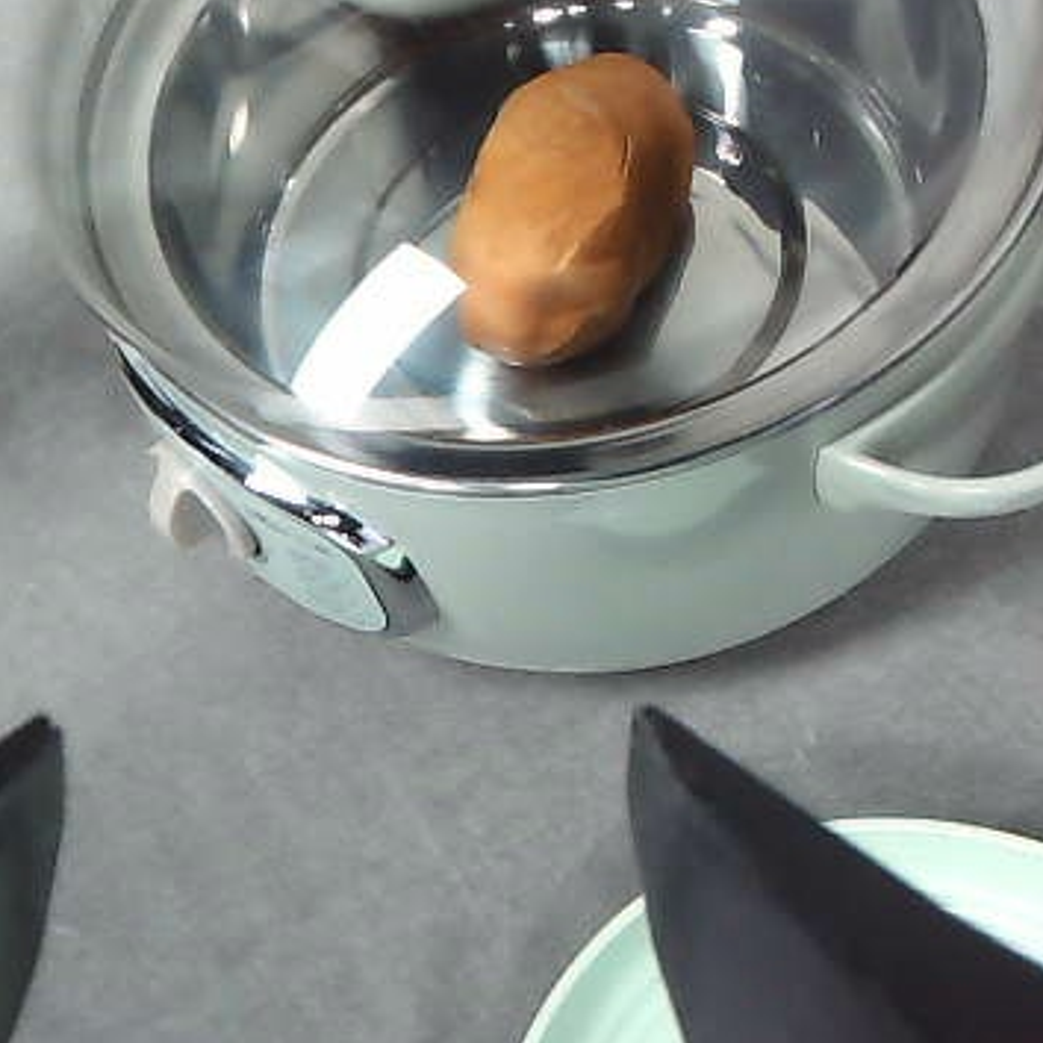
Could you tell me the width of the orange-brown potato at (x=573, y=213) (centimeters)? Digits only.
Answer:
6.0
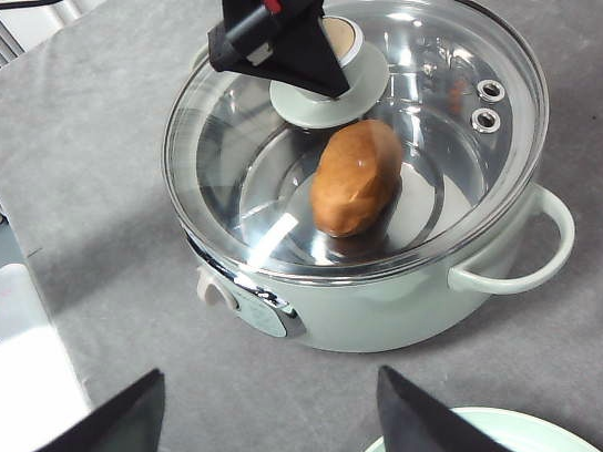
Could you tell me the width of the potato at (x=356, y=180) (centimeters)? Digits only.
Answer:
6.0
